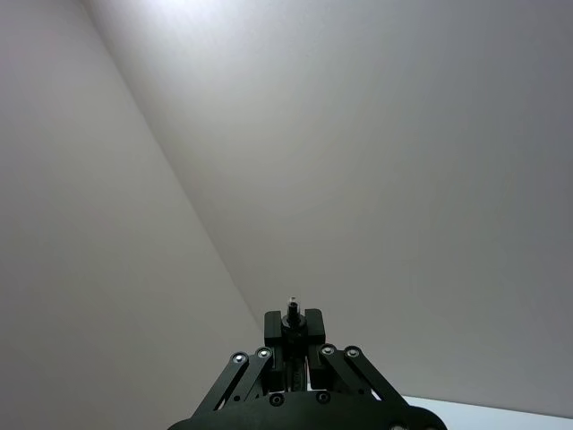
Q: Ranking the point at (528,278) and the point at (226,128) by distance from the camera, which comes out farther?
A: I'd go with the point at (226,128).
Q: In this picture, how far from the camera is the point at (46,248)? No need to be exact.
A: Roughly 26 in.
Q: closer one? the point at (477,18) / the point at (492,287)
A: The point at (477,18) is in front.
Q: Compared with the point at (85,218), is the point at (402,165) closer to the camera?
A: yes
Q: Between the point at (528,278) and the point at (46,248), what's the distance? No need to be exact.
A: Estimated: 31 in.
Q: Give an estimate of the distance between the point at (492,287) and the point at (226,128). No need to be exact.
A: 21 in or so.
